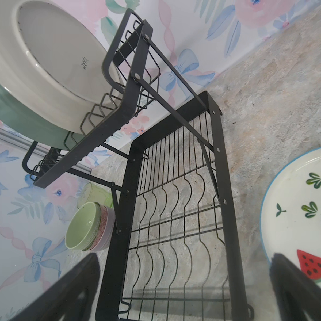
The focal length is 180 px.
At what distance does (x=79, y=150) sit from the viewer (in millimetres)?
252

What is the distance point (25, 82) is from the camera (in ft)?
0.675

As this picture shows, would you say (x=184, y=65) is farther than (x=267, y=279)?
Yes

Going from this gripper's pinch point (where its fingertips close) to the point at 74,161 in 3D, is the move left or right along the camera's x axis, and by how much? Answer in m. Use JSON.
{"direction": "left", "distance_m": 0.130}

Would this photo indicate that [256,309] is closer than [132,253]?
Yes

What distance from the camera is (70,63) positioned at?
0.833ft

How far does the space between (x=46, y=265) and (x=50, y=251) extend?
4.7cm

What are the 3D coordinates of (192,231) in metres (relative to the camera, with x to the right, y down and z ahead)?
(0.060, 0.124, 0.331)

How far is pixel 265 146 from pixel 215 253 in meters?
0.199

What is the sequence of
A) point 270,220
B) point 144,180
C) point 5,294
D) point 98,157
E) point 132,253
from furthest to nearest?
point 98,157
point 5,294
point 144,180
point 132,253
point 270,220

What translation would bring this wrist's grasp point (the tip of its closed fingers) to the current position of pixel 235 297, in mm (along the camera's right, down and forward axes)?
(82, 108, 118)

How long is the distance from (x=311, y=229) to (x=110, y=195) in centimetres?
56.4

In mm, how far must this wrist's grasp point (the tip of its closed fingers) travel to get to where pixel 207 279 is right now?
246

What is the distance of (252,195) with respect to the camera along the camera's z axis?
0.965 ft

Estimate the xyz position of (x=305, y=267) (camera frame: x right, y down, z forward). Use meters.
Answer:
(0.179, 0.125, 0.200)

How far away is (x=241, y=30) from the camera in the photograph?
437 millimetres

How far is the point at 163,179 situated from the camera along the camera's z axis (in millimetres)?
461

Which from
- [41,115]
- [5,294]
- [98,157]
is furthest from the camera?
[98,157]

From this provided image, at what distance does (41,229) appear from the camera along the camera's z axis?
79.5 cm

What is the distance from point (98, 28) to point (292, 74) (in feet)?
1.555

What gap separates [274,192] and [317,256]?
0.293 ft

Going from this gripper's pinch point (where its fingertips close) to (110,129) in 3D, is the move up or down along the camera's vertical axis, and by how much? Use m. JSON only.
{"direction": "up", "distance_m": 0.084}

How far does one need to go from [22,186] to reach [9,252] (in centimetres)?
23.4

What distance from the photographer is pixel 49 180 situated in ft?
1.065

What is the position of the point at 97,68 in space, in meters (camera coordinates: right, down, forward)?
(-0.092, -0.130, 0.286)

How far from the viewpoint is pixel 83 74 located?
26.3 cm
